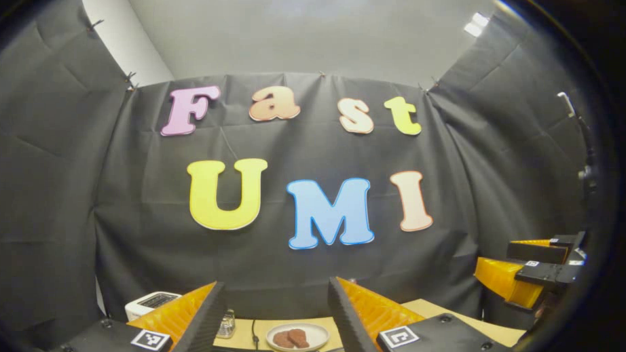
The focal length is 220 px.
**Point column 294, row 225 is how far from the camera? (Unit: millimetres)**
About 837 mm from the camera.

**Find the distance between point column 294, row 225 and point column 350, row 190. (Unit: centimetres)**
I'd say 29.1 cm.

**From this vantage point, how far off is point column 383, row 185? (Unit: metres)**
About 0.958 m from the camera.

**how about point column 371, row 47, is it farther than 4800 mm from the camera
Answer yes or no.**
no

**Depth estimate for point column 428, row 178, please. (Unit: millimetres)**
Point column 428, row 178 sits about 999 mm away.

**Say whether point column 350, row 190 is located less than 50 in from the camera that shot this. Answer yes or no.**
yes

